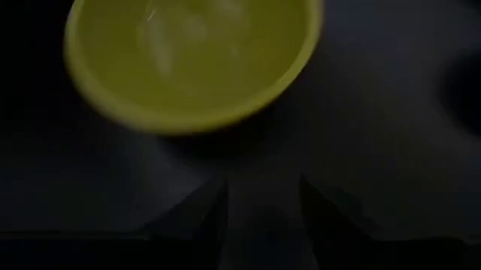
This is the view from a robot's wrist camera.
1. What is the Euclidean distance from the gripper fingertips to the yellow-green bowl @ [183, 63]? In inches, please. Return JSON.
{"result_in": 6.6}
